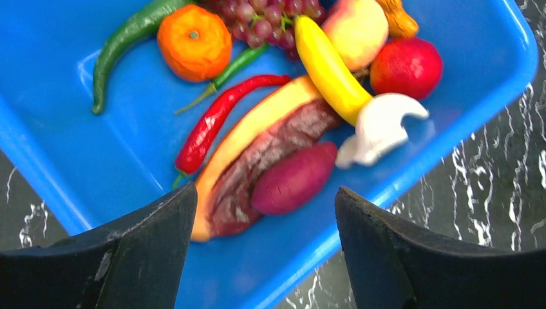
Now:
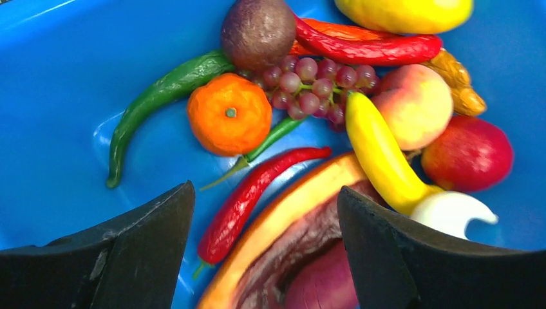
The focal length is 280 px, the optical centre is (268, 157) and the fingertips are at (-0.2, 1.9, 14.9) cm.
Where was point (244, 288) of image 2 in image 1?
[219, 193]
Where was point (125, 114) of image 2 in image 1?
[104, 47]
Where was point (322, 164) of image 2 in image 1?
[280, 85]
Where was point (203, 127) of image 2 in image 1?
[171, 49]
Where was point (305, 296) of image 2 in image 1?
[267, 185]
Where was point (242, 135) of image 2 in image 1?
[205, 53]
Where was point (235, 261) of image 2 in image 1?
[208, 168]
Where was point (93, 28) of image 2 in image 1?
out of view
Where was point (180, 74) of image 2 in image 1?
[150, 10]
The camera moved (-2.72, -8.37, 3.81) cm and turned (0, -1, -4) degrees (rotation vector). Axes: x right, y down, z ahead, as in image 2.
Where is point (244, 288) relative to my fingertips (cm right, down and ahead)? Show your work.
Same point in image 1: (219, 193)
Lens distortion: small
With the camera's turn undone = (219, 193) rotated by (0, 1, 4) degrees = (222, 190)
Parallax in y = 190 - 288 = -98 px
Pixels from centre = 190 - 157 = 33 px
Depth = (focal length * move down - pixels from centre * move ahead) / parallax = (280 * (-8.37) - 33 * 3.81) / (-98) = (-2343.6 - 125.73) / (-98) = -2469.33 / (-98) = 25.2 cm
Right of the camera = (x - centre x) * depth / focal length = (244 - 268) * 25.2 / 280 = -2.2 cm
Down from the camera = (y - centre y) * depth / focal length = (288 - 157) * 25.2 / 280 = 11.8 cm
From the fingertips = (right, down, depth) - fingertips = (-2.2, 11.8, 25.2) - (-0.2, 1.9, 14.9) = (-2.0, 9.9, 10.3) cm
Is that point where the fingertips would close? no
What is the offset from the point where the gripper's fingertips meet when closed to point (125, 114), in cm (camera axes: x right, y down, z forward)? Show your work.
Same point in image 1: (104, 47)
Lens distortion: small
With the camera's turn undone = (104, 47) rotated by (0, 1, 4) degrees = (118, 37)
Parallax in y = 37 - 114 = -77 px
Pixels from centre = 37 - 157 = -120 px
Depth = (focal length * move down - pixels from centre * move ahead) / parallax = (280 * (-8.37) - (-120) * 3.81) / (-77) = (-2343.6 - (-457.2)) / (-77) = -1886.4 / (-77) = 24.5 cm
Right of the camera = (x - centre x) * depth / focal length = (125 - 268) * 24.5 / 280 = -12.5 cm
Down from the camera = (y - centre y) * depth / focal length = (114 - 157) * 24.5 / 280 = -3.8 cm
From the fingertips = (right, down, depth) - fingertips = (-12.5, -3.8, 24.5) - (-0.2, 1.9, 14.9) = (-12.3, -5.7, 9.6) cm
Is that point where the fingertips would close? no
